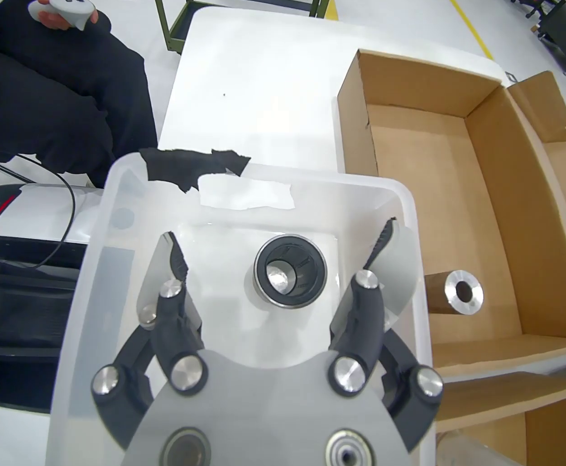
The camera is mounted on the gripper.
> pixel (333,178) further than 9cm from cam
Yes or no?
Yes.
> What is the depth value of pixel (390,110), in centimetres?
29.2cm.
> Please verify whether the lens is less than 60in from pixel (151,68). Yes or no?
Yes.
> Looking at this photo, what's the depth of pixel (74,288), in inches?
18.1in.
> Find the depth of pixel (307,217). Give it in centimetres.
20.3cm.
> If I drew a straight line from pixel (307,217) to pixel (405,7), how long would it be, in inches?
91.8in.
